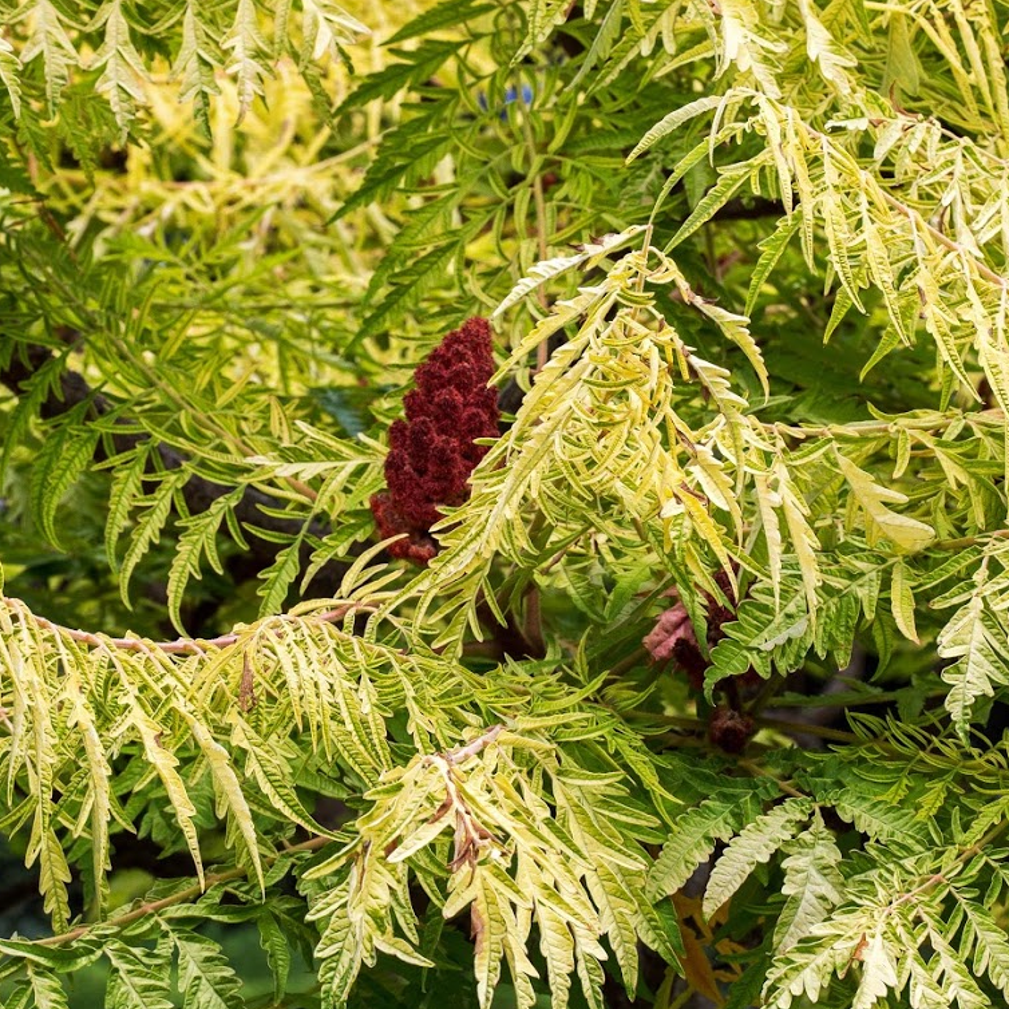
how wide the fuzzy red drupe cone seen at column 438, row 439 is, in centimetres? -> Best guess: 5.5 centimetres.
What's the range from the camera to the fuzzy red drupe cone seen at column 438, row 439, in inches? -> Approximately 61.0 inches.
